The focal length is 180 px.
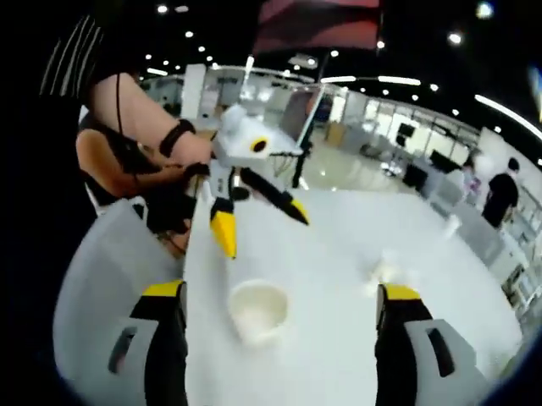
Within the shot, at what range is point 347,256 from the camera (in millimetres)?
415

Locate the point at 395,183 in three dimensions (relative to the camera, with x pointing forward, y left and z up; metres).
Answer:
(3.559, -2.697, 0.526)

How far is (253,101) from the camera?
4611 millimetres

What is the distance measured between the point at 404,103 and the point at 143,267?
581.4 centimetres

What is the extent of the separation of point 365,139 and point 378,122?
0.759 meters

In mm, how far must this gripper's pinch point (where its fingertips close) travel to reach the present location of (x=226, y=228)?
87

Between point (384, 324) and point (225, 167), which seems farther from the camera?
point (225, 167)

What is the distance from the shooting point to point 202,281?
0.973ft

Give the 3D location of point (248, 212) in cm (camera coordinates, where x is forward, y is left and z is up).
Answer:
(50.5, 9.0, -2.0)

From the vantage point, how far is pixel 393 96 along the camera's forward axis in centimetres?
369.2

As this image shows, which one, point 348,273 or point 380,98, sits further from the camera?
point 380,98

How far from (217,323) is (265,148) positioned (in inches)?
11.22

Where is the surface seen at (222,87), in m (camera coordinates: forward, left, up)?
(4.255, 1.700, 3.472)

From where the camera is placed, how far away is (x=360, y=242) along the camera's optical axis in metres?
0.469

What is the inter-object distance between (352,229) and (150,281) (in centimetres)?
53.6

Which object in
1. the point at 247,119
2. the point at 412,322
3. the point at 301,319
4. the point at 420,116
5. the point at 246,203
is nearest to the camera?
the point at 412,322

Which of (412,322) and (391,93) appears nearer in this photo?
(412,322)

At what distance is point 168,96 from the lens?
374.1cm

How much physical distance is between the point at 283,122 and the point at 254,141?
1.916ft

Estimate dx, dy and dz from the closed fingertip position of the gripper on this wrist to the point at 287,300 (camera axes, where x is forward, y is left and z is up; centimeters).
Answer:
(7.0, 0.2, -6.1)

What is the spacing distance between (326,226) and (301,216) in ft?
0.803

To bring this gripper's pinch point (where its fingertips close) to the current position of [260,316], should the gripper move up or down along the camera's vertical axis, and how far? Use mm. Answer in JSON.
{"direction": "down", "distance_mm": 78}

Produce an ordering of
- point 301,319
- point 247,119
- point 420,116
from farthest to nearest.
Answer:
point 420,116 > point 301,319 > point 247,119

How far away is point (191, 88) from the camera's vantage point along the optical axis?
3.720m

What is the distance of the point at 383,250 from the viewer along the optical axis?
449 mm

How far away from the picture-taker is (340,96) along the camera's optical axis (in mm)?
4296

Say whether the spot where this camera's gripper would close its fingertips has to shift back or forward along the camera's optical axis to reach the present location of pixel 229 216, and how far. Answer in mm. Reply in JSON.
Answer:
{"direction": "forward", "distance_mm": 57}
